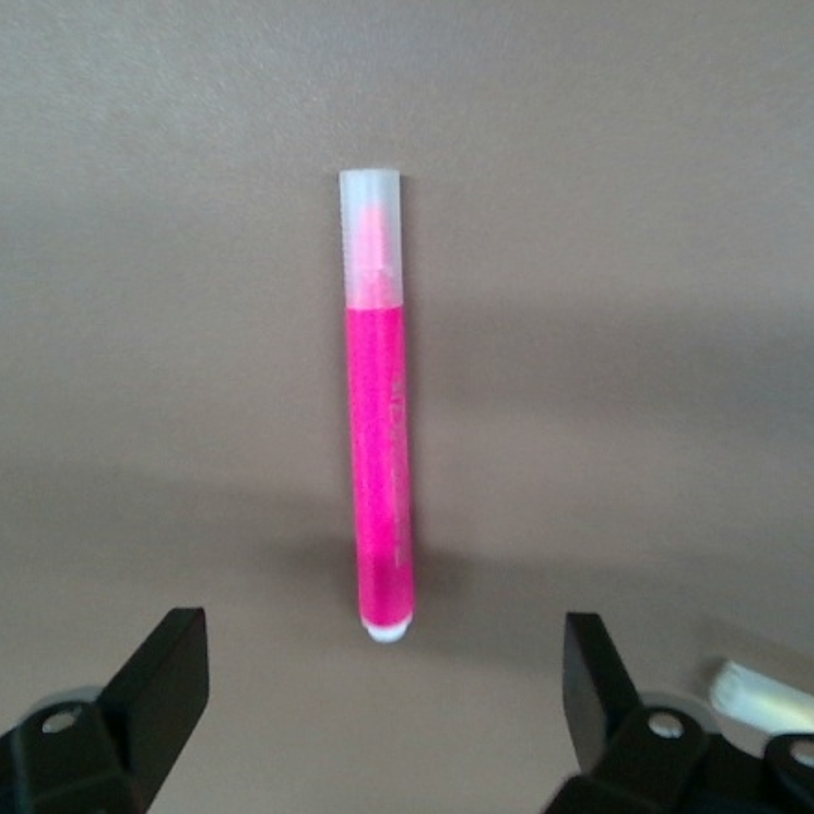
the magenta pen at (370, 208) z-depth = 18.3 centimetres
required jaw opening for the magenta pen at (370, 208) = 1.5 centimetres
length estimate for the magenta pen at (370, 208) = 13.2 centimetres
